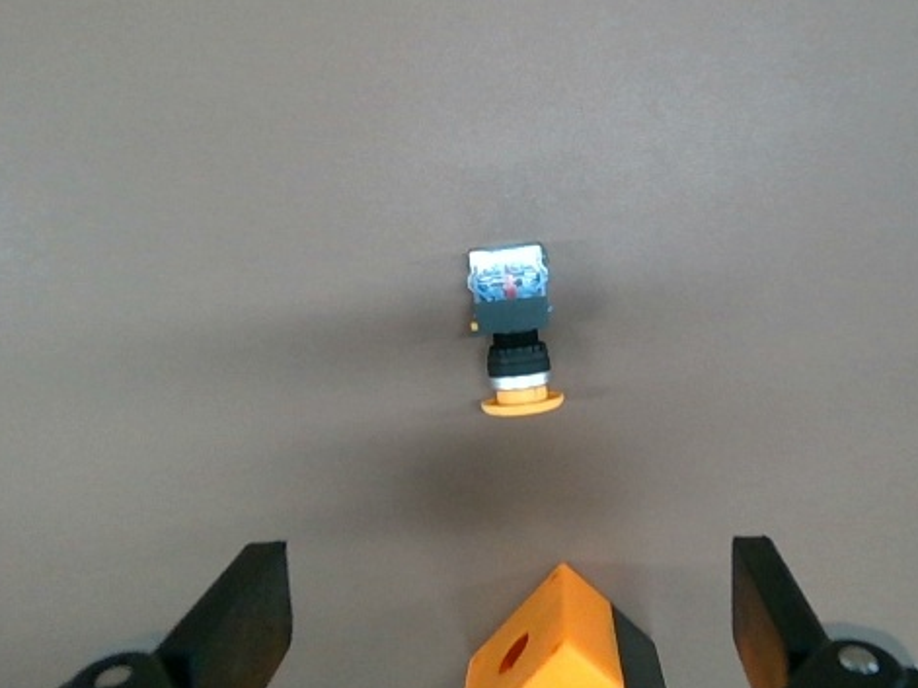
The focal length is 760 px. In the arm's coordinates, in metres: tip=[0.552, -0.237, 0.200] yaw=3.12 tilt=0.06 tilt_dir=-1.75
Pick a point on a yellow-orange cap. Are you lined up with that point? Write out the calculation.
Yellow-orange cap: at (521, 402)
Where the gripper would land: (529, 385)
Gap right in the image ≈ -0.004 m
Gap up in the image ≈ -0.009 m
Image right, in the arm's axes = (cos(yaw), sin(yaw)) = (cos(3.12), sin(3.12)) = (-1.000, 0.022)
Image up, in the arm's axes = (-sin(yaw), cos(yaw)) = (-0.022, -1.000)
Move = gap right × image right + gap up × image up = -0.004 × (-1.000, 0.022) + (-0.009) × (-0.022, -1.000) = (0.004, 0.009) m
New position = tip + move = (0.552, -0.237) + (0.004, 0.009) = (0.556, -0.228) m
Distance to move = √(0.004² + 0.009²) = 0.010 m
Lined up (within 0.02 m)? 0.010 < 0.02, so yes
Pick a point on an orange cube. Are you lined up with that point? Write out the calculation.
Orange cube: at (556, 665)
Where the gripper would land: (529, 385)
Gap right in the image ≈ 0.010 m
Gap up in the image ≈ -0.107 m
Image right, in the arm's axes = (cos(yaw), sin(yaw)) = (cos(3.12), sin(3.12)) = (-1.000, 0.022)
Image up, in the arm's axes = (-sin(yaw), cos(yaw)) = (-0.022, -1.000)
Move = gap right × image right + gap up × image up = 0.010 × (-1.000, 0.022) + (-0.107) × (-0.022, -1.000) = (-0.008, 0.107) m
New position = tip + move = (0.552, -0.237) + (-0.008, 0.107) = (0.544, -0.130) m
Distance to move = √((-0.008)² + 0.107²) = 0.107 m
Lined up (within 0.02 m)? 0.107 ≥ 0.02, so no
